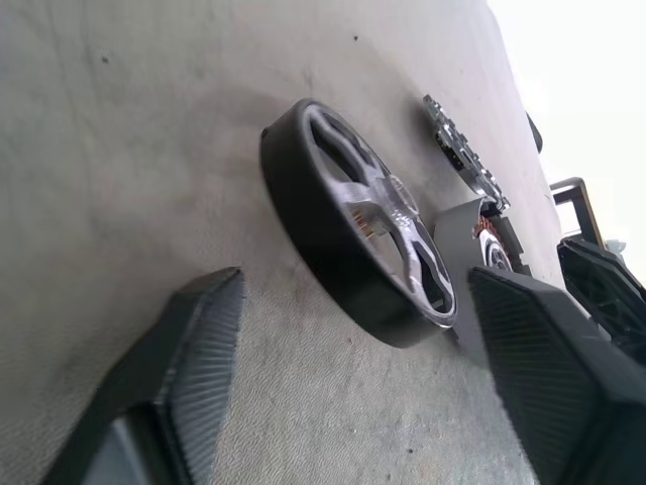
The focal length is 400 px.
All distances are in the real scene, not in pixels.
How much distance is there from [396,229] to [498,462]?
0.15 m

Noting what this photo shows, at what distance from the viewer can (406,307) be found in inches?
3.98

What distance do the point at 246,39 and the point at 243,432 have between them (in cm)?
13.0

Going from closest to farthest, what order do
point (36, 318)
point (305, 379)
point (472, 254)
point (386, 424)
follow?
point (36, 318) < point (305, 379) < point (386, 424) < point (472, 254)

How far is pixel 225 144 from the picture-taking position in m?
0.12

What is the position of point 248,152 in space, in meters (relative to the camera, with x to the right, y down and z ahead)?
(-0.024, -0.030, 0.127)

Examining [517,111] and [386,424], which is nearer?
[386,424]

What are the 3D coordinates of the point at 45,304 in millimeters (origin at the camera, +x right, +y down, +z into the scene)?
(-52, 11, 74)

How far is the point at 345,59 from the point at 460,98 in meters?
0.20

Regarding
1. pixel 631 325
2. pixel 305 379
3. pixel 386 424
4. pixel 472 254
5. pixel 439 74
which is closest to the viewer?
pixel 305 379

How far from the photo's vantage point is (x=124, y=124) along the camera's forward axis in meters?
0.10

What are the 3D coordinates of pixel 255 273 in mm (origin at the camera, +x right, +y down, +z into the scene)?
(-19, 8, 115)

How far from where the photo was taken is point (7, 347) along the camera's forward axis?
0.07 metres

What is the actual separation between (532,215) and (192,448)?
19.60 inches

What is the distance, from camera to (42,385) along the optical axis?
0.230 feet

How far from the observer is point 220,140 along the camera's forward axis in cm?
11.9

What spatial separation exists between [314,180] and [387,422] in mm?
93

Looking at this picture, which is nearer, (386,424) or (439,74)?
(386,424)

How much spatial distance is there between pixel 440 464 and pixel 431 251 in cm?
8.7

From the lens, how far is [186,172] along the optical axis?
0.349 ft

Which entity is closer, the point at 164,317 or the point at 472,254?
the point at 164,317

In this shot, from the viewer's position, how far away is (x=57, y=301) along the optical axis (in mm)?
75

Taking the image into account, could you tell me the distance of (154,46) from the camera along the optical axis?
0.11 meters
